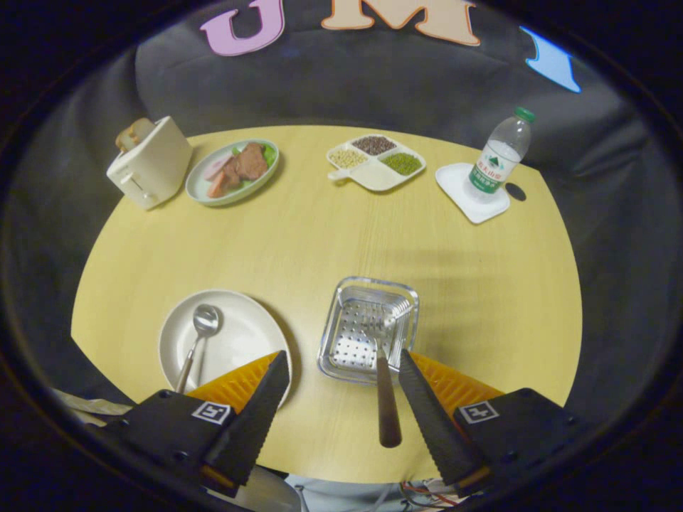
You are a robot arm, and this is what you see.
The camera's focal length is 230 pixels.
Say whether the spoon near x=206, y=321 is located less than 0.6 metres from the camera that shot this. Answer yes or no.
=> yes
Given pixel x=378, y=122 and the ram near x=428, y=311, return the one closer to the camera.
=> not in frame
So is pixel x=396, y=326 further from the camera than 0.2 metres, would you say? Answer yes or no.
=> yes
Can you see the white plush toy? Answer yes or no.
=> no
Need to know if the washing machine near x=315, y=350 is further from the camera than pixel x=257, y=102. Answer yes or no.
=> washing machine not found
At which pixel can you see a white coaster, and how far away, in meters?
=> x=455, y=186, 0.381 metres
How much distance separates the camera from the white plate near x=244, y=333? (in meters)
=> 0.282 metres
